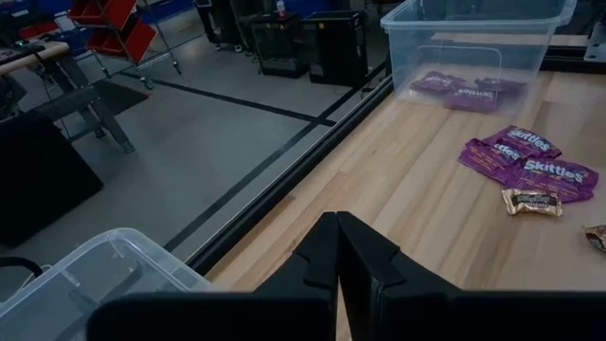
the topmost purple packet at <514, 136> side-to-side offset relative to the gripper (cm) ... right by 28.3
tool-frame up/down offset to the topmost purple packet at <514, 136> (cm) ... down by 4.3
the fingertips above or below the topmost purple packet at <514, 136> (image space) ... below
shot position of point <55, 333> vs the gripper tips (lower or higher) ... lower
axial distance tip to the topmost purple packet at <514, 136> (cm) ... 32.3
